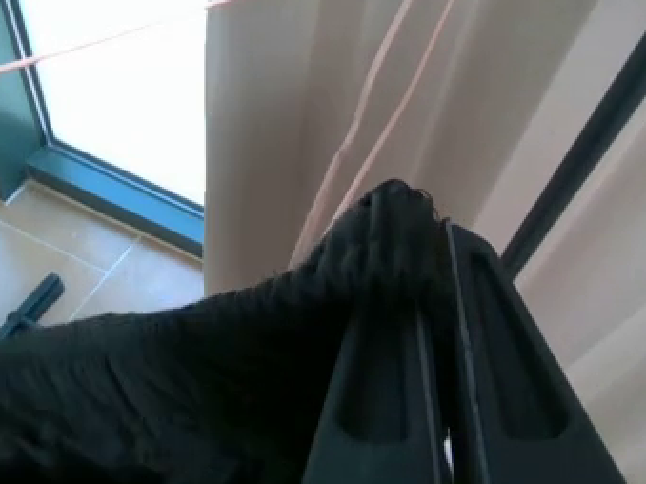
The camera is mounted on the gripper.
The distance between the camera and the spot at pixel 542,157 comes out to 0.65 meters.
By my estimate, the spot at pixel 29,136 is 1.47 meters from the camera.
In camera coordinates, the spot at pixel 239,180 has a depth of 0.93 meters.
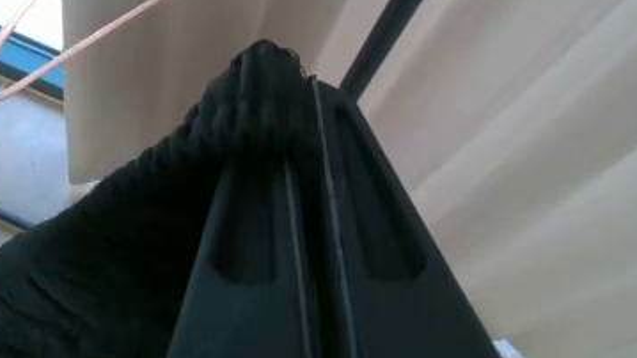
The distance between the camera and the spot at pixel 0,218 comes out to 1.13 meters.
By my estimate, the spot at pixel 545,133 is 0.78 meters from the camera.
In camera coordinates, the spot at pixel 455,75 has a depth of 0.77 meters.
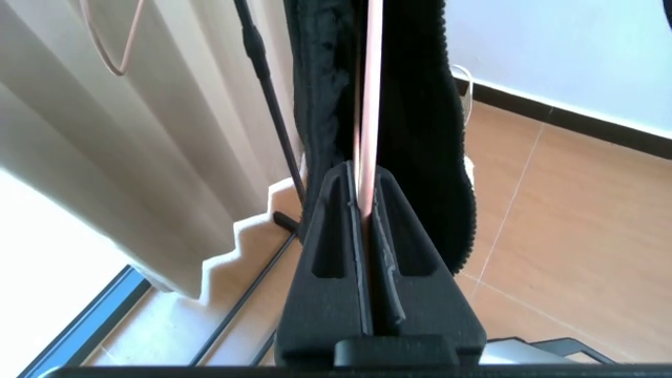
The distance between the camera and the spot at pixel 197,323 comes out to 1.12 meters.
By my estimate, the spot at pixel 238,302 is 1.13 meters from the camera.
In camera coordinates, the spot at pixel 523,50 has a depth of 1.26 meters.
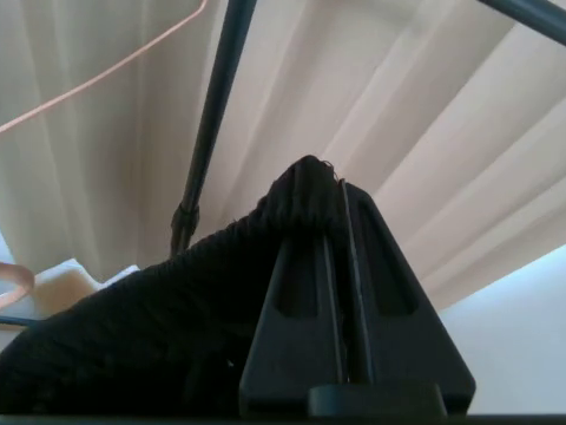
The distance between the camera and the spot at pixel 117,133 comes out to 0.75 meters.
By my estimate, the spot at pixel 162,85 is 0.66 meters from the camera.
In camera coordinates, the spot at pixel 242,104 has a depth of 0.67 meters.
